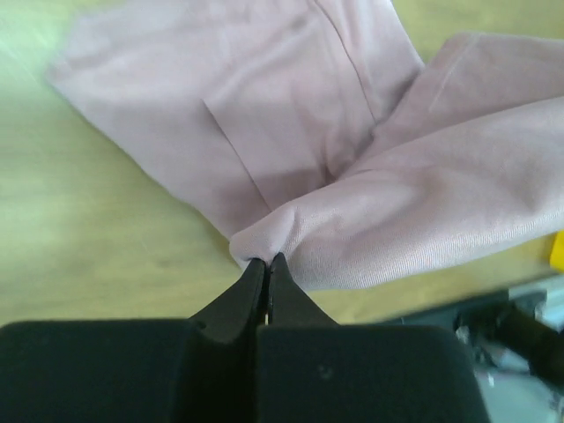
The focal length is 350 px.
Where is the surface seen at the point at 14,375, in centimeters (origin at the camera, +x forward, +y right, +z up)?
(3.0, -2.4, -1.4)

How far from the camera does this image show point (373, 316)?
39.4 centimetres

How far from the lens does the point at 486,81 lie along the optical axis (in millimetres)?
234

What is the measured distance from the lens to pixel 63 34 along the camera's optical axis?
0.665ft

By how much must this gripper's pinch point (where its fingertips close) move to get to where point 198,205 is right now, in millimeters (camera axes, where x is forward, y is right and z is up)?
(118, -60, 26)

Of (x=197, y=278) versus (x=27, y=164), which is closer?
(x=27, y=164)

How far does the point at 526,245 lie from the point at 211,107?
1.570 feet

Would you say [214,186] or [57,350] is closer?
[57,350]

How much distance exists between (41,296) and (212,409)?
25.0cm

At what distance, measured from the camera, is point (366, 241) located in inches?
5.68

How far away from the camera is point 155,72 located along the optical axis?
22.9cm

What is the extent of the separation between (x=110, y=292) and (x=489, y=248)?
0.825ft

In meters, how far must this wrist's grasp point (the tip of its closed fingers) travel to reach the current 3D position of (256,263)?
0.024

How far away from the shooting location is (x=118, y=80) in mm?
221

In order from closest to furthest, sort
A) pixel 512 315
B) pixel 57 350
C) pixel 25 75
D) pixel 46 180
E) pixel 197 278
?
pixel 57 350 < pixel 25 75 < pixel 46 180 < pixel 197 278 < pixel 512 315

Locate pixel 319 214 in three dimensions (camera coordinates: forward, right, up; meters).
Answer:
(0.144, 0.015, 0.000)

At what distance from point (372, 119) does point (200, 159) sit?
0.501 ft

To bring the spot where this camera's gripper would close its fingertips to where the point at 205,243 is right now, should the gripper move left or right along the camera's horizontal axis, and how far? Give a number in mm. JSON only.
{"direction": "left", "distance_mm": 58}

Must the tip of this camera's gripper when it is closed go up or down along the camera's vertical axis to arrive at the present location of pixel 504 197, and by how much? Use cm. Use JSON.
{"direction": "up", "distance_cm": 2.7}

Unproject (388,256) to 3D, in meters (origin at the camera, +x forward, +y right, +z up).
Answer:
(0.141, 0.043, -0.017)

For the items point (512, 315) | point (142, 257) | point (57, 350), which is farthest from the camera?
point (512, 315)

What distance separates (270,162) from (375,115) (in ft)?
0.343

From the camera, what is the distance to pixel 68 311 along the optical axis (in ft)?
0.825

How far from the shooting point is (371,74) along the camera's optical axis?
29.3 cm

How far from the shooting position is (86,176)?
0.755ft

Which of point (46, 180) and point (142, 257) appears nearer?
point (46, 180)

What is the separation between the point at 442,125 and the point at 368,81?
7.9 cm
